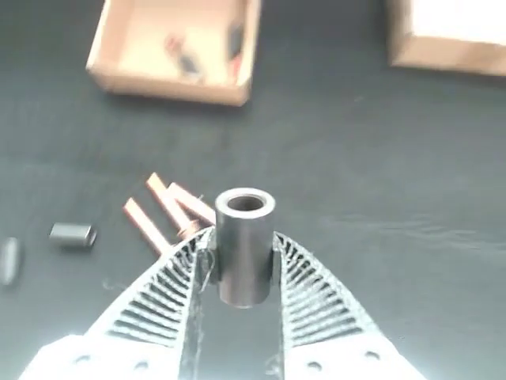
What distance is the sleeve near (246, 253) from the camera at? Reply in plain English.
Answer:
The camera is 112 mm from the sleeve near (246, 253).
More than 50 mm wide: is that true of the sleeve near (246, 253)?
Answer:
No
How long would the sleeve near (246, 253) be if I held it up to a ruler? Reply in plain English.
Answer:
It measures roughly 41 mm.
